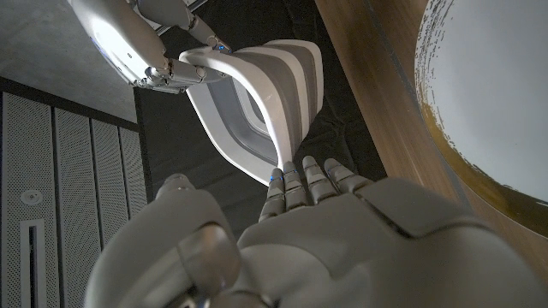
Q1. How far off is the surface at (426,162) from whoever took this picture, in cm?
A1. ~35.6cm

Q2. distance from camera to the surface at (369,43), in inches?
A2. ~16.4in

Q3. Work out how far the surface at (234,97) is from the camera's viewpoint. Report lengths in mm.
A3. ~449mm

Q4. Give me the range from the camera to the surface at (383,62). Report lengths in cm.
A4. ~38.7cm

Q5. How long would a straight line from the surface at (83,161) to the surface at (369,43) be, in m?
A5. ~1.627m

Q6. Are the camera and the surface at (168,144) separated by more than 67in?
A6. no

